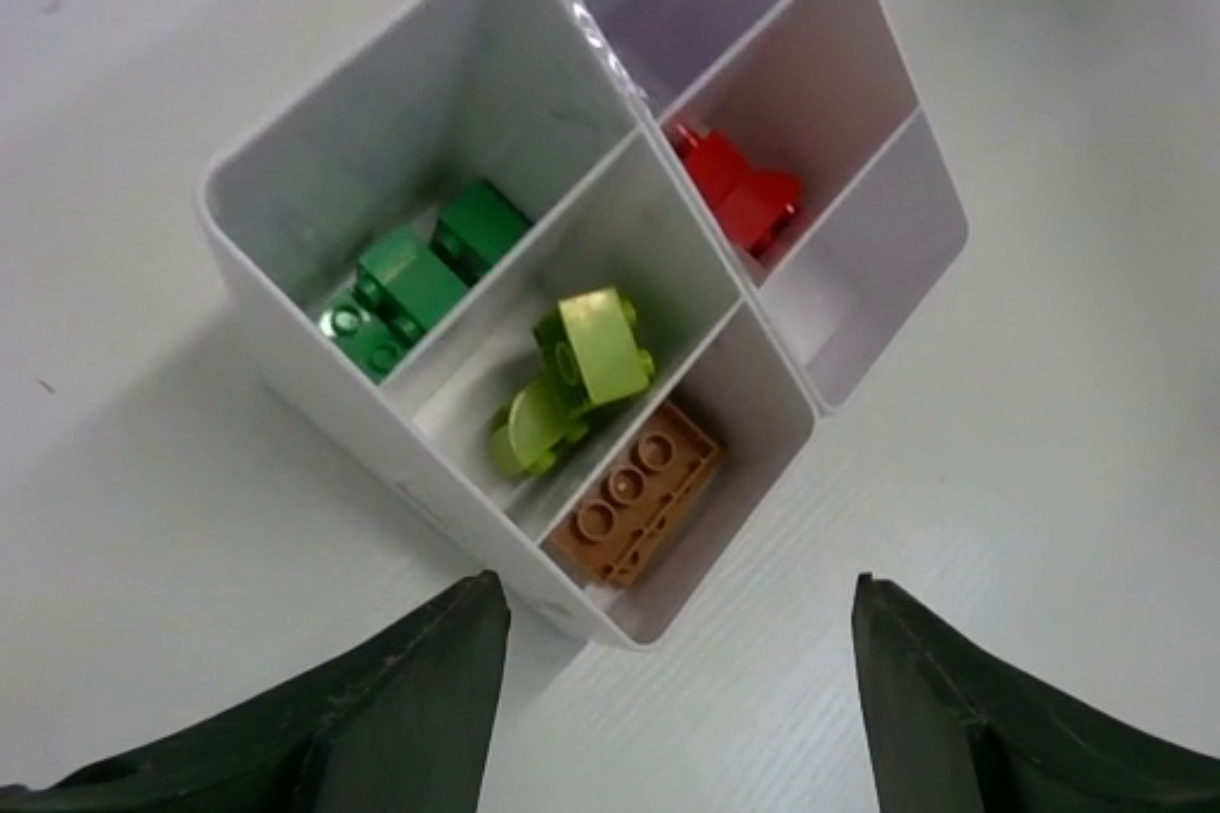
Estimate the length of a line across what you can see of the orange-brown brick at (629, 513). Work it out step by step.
True span ~ 6.3 cm
Opposite edges: (584, 568), (701, 429)
Span in the image = sqrt((701 - 584)**2 + (568 - 429)**2) = 182 px
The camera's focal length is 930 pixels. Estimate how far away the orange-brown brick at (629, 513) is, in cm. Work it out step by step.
Distance from the camera = focal length * true span / span in the image = 930 * 6.3 / 182 = 32.2 cm
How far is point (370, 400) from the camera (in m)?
0.201
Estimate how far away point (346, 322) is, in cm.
28.3
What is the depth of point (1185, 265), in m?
0.465
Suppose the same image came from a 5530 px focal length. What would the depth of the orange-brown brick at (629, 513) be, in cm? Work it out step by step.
Distance from the camera = focal length * true span / span in the image = 5530 * 6.3 / 182 = 191.4 cm
